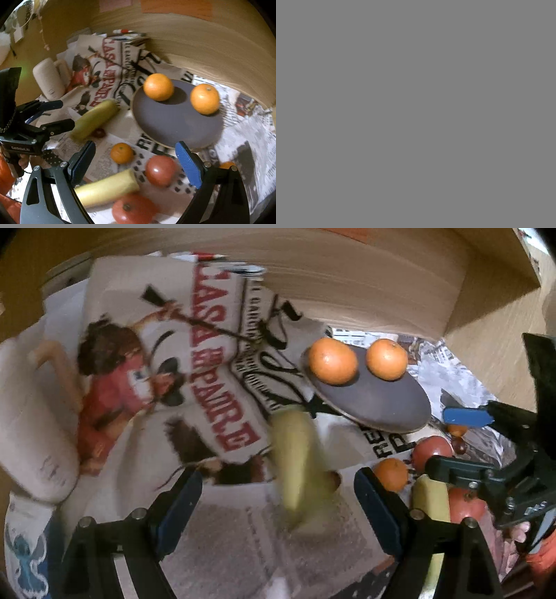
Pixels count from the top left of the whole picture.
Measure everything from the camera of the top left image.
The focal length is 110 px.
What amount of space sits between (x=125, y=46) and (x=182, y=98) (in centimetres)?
18.6

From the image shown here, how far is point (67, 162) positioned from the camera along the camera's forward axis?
0.067 meters

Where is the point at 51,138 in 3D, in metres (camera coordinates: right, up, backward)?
(-0.182, -0.053, -0.177)

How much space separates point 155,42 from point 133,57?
111 millimetres

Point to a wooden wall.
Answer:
[198, 46]

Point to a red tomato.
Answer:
(160,170)

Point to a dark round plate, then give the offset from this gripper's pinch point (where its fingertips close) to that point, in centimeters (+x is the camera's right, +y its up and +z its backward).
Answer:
(172, 124), offset (6.8, 1.8, -6.0)

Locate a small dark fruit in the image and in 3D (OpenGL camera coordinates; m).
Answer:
(98, 132), at (-0.066, -0.034, -0.184)

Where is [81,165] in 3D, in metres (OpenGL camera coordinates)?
(-0.044, -0.042, -0.072)

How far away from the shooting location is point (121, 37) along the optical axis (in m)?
0.227

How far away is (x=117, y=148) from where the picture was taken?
0.485 feet

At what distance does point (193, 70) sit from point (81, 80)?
1.167ft

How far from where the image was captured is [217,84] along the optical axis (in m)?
0.245

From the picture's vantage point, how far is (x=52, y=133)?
0.106m

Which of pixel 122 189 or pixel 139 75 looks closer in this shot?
pixel 122 189

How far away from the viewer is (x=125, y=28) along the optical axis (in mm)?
279

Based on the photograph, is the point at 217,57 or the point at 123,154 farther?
the point at 217,57

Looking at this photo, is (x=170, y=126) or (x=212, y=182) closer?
(x=212, y=182)

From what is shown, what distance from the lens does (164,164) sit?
113mm

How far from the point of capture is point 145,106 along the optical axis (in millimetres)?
216

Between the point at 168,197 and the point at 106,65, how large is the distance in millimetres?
336
